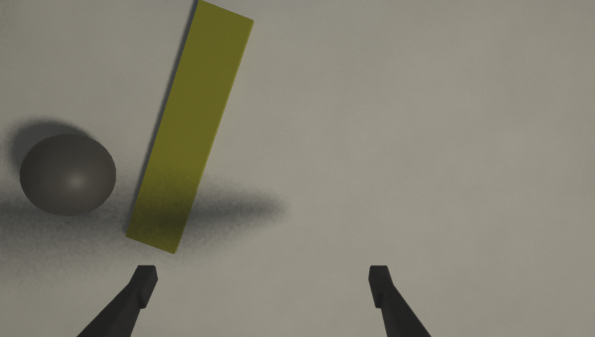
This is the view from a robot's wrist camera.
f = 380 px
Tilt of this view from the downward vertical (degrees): 10
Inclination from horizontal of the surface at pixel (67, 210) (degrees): 50
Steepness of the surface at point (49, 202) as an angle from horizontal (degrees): 28
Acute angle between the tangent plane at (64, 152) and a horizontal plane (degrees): 49
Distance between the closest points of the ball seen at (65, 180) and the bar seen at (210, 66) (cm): 1.2
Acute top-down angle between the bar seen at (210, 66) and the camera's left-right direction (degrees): 69
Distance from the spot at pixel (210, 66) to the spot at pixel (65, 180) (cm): 8.3
